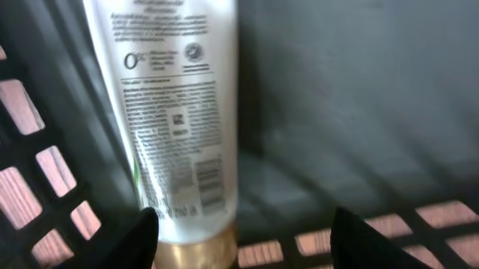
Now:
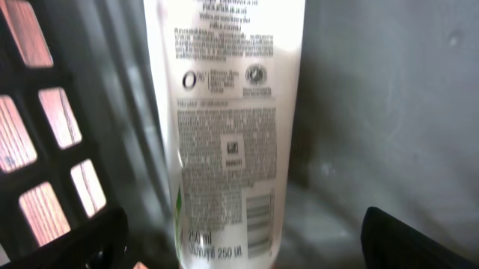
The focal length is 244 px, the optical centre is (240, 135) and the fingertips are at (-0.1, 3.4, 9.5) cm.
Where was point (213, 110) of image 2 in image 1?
[156, 86]
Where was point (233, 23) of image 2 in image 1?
[167, 6]
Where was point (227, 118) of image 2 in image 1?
[170, 93]
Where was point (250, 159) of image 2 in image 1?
[196, 128]
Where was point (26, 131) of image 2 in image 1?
out of view
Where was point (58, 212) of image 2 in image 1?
[29, 195]
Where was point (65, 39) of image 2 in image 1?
[15, 33]
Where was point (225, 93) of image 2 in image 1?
[166, 70]
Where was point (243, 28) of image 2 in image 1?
[177, 10]
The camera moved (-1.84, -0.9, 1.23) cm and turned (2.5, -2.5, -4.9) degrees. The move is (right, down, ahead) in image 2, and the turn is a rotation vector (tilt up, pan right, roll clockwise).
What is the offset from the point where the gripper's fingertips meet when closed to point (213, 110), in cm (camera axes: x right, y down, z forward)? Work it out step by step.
Match in image 1: (156, 86)
Lens distortion: small
Corrected for the turn = (156, 86) rotated by (-2.5, 2.5, 4.9) degrees = (172, 91)
Shift in x = 172 - 213 = -41 px
Pixels from centre = 172 - 240 = -68 px
Depth = (focal length * move right - pixels from centre * move ahead) / shift = (244 * (-1.84) - (-68) * 1.23) / (-41) = (-448.96 - (-83.64)) / (-41) = -365.32 / (-41) = 8.9 cm
Right of the camera = (x - centre x) * depth / focal length = (213 - 240) * 8.9 / 244 = -1.0 cm
Down from the camera = (y - centre y) * depth / focal length = (110 - 135) * 8.9 / 244 = -0.9 cm
Offset = (right, down, depth) - fingertips = (-1.0, -0.9, 8.9) - (-0.1, 3.4, 9.5) = (-0.9, -4.3, -0.6) cm
Between the fingers? no
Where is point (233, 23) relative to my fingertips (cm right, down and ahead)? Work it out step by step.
Match in image 1: (167, 6)
Lens distortion: small
Corrected for the turn = (167, 6) rotated by (-2.5, 2.5, 4.9) degrees = (190, 16)
Shift in x = 190 - 233 = -43 px
Pixels from centre = 190 - 240 = -50 px
Depth = (focal length * move right - pixels from centre * move ahead) / shift = (244 * (-1.84) - (-50) * 1.23) / (-43) = (-448.96 - (-61.5)) / (-43) = -387.46 / (-43) = 9.0 cm
Right of the camera = (x - centre x) * depth / focal length = (233 - 240) * 9.0 / 244 = -0.3 cm
Down from the camera = (y - centre y) * depth / focal length = (23 - 135) * 9.0 / 244 = -4.1 cm
Offset = (right, down, depth) - fingertips = (-0.3, -4.1, 9.0) - (-0.1, 3.4, 9.5) = (-0.2, -7.5, -0.5) cm
Between the fingers? no
